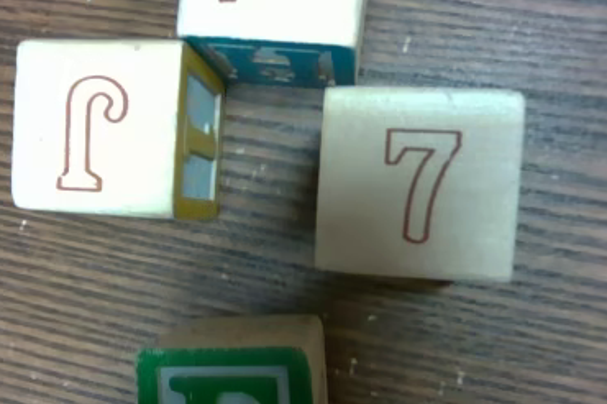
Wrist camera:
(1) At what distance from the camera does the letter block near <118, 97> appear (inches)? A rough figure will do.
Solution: The camera is 4 inches from the letter block near <118, 97>.
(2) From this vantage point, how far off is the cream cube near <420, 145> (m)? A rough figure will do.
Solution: About 0.08 meters.
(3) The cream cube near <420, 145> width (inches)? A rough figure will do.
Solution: Close to 1 inch.
